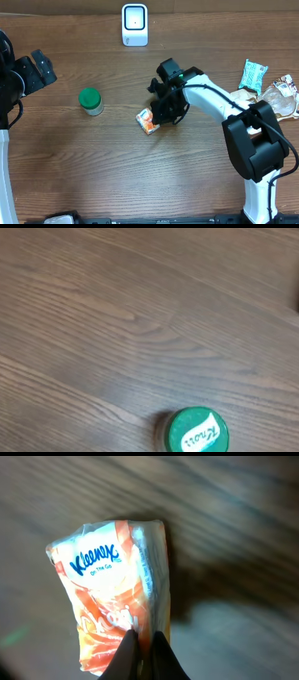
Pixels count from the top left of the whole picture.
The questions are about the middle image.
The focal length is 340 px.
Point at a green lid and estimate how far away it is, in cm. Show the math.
Location: (195, 438)
Endpoints: (165, 438), (229, 438)
Size in pixels = 229 - 165 = 64 px
Actual size ≈ 6.8 cm
Distance = focal length · actual size / size in pixels = 340 · 6.8 / 64 = 36.1 cm
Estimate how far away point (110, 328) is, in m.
0.447
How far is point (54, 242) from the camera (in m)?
0.461
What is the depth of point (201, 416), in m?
0.354
